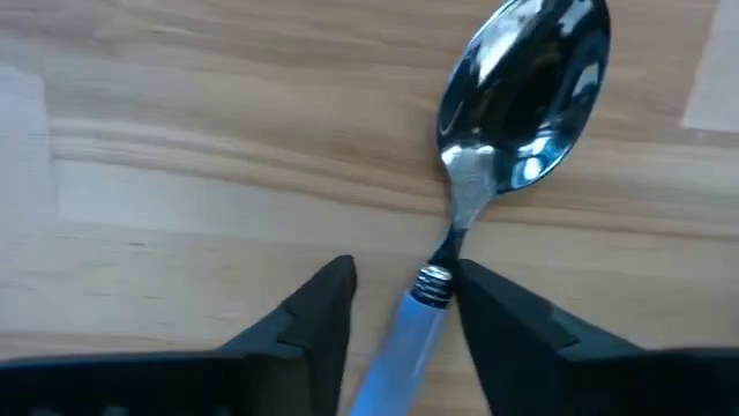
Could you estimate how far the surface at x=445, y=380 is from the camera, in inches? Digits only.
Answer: 4.3
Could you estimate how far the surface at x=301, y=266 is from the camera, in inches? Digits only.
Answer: 3.9
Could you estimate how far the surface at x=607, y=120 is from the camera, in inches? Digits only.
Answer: 3.7
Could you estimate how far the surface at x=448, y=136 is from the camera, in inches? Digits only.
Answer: 3.3
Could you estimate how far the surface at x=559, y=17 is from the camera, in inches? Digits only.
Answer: 2.9
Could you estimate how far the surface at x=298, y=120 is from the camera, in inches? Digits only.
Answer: 3.5
